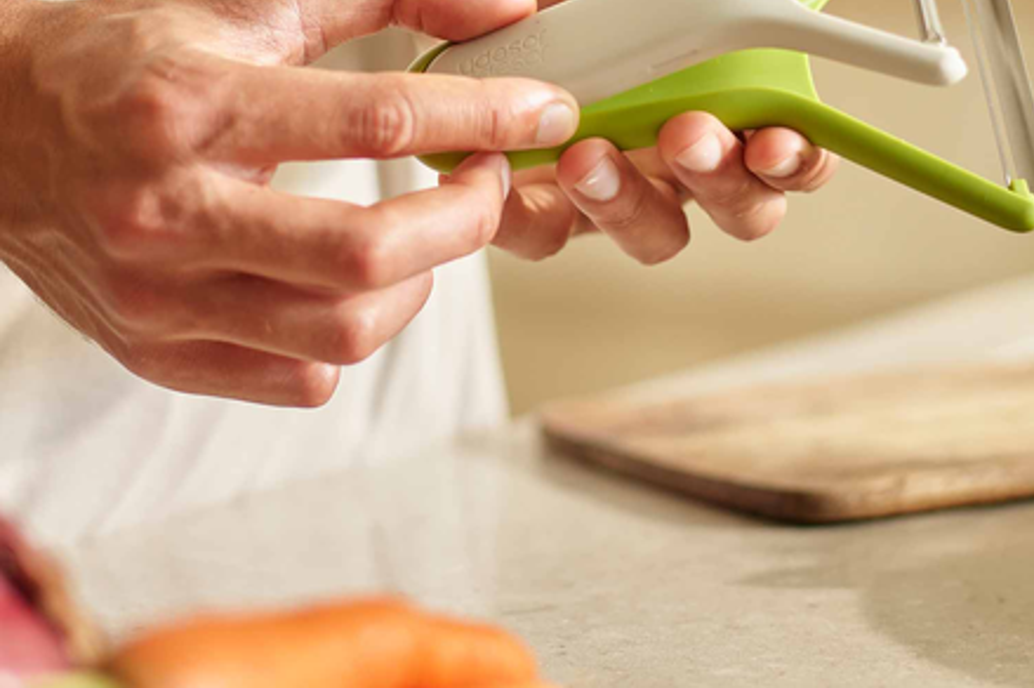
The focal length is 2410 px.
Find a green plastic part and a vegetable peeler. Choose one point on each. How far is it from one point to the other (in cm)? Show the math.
Green plastic part: pixel (797, 95), depth ≈ 57.9 cm
Vegetable peeler: pixel (773, 36), depth ≈ 55.3 cm
Difference in the image plane ≈ 1.5 cm
Depth difference = 57.9 - 55.3 = 2.6 cm
Straight-line distance = √(difference in the image plane² + depth difference²) = √(1.5² + 2.6²) = 3.0 cm
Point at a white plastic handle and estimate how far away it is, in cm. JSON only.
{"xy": [712, 8], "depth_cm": 55.5}
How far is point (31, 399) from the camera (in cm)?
72.5
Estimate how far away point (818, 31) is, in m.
0.548
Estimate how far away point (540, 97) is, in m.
0.549
